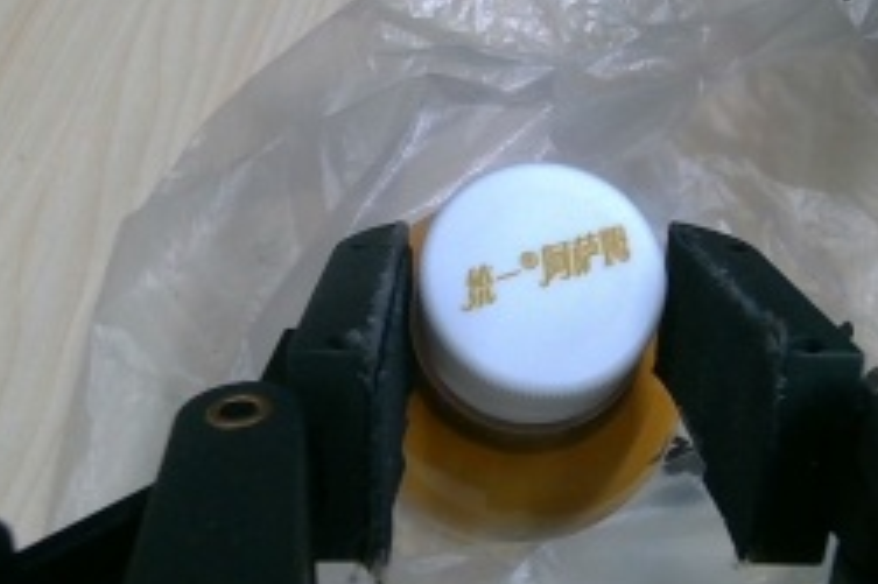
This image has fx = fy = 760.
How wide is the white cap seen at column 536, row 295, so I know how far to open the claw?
2.9 cm
